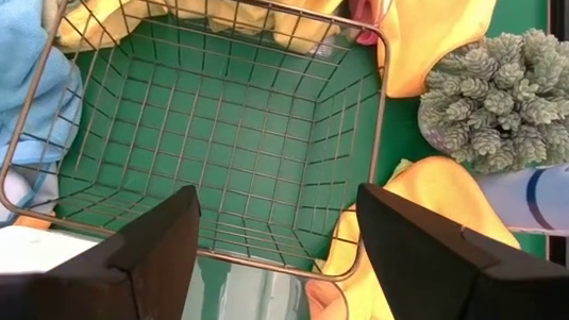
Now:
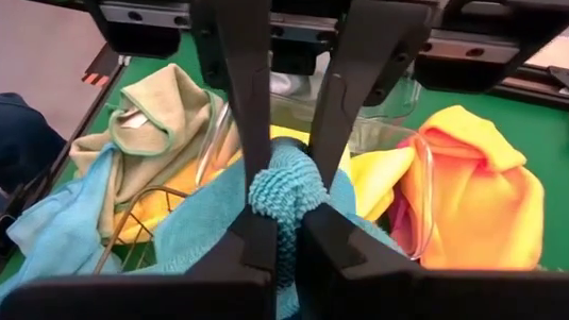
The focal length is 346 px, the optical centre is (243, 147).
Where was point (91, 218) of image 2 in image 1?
[33, 10]
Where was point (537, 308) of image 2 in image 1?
on the gripper
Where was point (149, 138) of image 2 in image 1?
out of view
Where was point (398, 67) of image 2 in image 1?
moved
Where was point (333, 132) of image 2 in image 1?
moved
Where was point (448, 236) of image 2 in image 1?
[406, 20]
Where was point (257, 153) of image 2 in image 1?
moved
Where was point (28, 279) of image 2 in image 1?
out of view
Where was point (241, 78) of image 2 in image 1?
moved
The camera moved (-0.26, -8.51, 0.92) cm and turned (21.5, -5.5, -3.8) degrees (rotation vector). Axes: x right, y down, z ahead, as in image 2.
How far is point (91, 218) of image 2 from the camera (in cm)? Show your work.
In image 1: (33, 10)
Lens distortion: small
Without the rotation = (33, 10) rotated by (-21.5, 5.5, 3.8) degrees = (94, 139)
Disparity in y = 139 - 218 = -79 px
Pixels from centre = 139 - 147 = -8 px
Depth = (focal length · move down - pixels from centre · move ahead) / disparity = (346 · (-8.51) - (-8) · 0.92) / (-79) = (-2944.46 - (-7.36)) / (-79) = -2937.1 / (-79) = 37.2 cm
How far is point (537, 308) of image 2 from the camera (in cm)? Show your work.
In image 1: it moves with the camera, so can't triangulate
Depth by eye ≈ 3.5 cm
